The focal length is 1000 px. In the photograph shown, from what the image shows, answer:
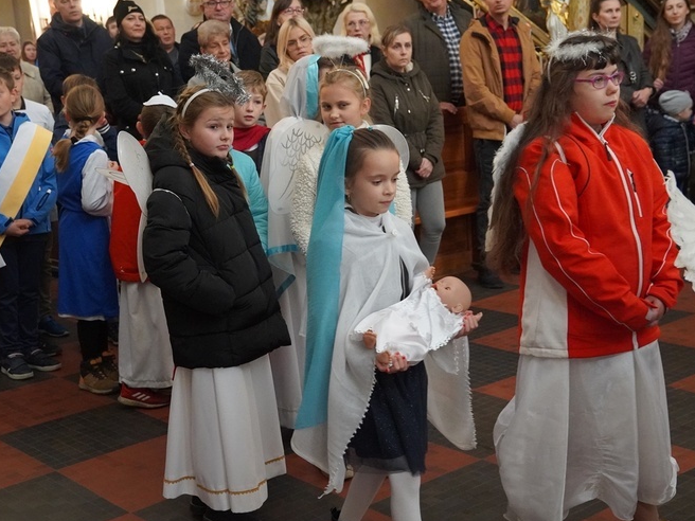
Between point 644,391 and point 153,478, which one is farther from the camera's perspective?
point 153,478

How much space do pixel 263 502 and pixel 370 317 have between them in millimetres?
979

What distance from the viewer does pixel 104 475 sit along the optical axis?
14.1 ft

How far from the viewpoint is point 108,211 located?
5.27 metres

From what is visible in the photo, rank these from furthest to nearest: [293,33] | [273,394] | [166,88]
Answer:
1. [166,88]
2. [293,33]
3. [273,394]

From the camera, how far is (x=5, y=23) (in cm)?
1763

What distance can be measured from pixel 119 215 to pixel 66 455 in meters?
1.21

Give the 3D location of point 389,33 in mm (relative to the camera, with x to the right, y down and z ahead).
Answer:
(272, -1477, 6498)

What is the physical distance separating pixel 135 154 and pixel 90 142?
69.1 inches

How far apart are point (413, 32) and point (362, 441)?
4.97m

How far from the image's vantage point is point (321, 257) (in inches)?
126

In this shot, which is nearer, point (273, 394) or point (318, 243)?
point (318, 243)

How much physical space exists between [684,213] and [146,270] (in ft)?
7.27

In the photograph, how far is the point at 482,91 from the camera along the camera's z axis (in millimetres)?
7043

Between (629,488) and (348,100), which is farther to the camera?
(348,100)

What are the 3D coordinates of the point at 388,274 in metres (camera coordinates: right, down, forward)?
(0.13, 0.05, 3.23)

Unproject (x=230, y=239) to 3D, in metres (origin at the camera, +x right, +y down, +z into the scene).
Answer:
(-0.42, -0.07, 3.54)

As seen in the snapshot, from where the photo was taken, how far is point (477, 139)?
7.29 m

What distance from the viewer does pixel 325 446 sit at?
3306 millimetres

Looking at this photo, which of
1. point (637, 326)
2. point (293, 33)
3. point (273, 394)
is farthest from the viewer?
point (293, 33)

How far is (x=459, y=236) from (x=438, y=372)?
4.47m

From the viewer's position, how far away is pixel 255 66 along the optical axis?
771 centimetres

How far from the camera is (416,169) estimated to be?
6.62 metres
